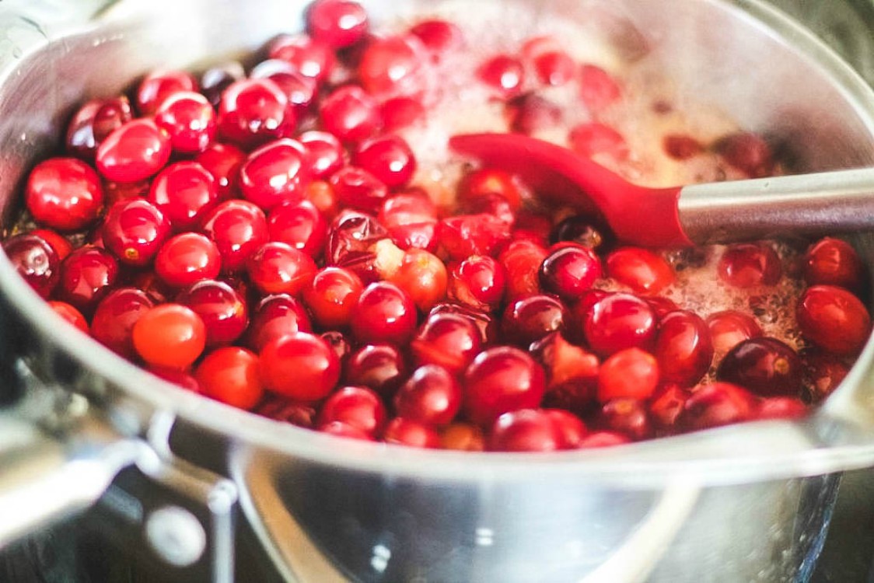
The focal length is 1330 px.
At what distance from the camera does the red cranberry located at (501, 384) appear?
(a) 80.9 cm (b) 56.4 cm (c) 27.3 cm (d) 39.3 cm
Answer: c
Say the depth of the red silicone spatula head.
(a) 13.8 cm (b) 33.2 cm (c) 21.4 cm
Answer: b
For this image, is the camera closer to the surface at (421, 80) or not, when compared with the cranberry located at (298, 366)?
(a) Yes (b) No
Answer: b
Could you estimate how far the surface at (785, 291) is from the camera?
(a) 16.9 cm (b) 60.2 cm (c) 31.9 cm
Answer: c
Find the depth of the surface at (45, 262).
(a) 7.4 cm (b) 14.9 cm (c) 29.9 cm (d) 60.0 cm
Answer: c
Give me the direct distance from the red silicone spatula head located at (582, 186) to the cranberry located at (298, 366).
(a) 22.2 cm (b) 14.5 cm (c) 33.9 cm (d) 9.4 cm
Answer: d
